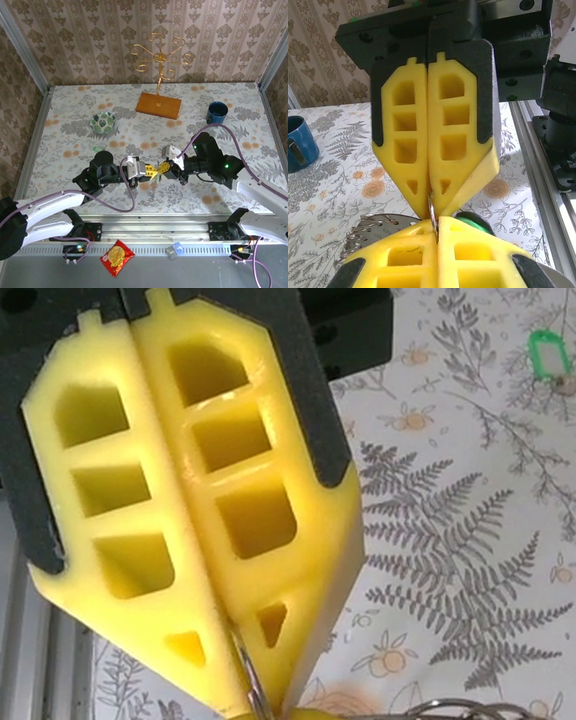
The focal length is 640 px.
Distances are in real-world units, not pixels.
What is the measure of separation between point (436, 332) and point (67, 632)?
0.305 meters

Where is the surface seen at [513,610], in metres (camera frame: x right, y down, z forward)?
(0.111, 0.052, 0.316)

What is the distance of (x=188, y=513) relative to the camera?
93 mm

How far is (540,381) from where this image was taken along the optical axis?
40.5cm

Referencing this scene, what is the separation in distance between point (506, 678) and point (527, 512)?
9.7 cm

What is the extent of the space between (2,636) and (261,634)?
0.276 metres

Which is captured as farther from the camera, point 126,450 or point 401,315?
point 401,315

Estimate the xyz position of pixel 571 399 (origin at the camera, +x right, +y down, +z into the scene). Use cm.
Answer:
(17.5, -6.4, 39.5)

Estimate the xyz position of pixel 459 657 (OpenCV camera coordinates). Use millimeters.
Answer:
(81, 73, 304)

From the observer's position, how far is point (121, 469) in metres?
0.096

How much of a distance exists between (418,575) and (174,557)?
0.254m

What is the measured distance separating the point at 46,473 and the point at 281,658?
44 mm

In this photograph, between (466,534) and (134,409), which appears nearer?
(134,409)

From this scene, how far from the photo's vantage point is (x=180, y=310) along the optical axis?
0.316ft

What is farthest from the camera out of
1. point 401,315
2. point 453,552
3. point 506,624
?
point 401,315

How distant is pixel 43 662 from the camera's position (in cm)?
31.7

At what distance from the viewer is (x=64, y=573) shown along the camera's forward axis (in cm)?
9.3

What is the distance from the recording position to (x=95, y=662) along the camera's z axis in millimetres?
313

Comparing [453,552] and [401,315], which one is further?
[401,315]

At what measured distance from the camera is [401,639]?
0.311 metres

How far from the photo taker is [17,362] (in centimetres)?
9.7

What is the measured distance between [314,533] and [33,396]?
47mm

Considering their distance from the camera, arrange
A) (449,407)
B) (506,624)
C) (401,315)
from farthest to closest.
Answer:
(401,315) → (449,407) → (506,624)
